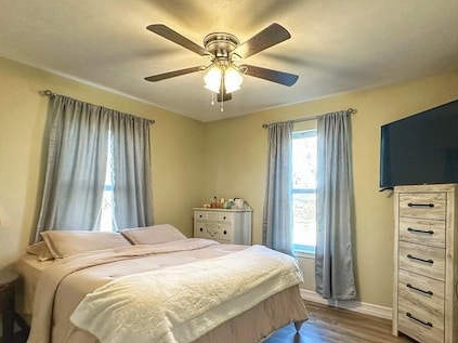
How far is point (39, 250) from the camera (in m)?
2.607
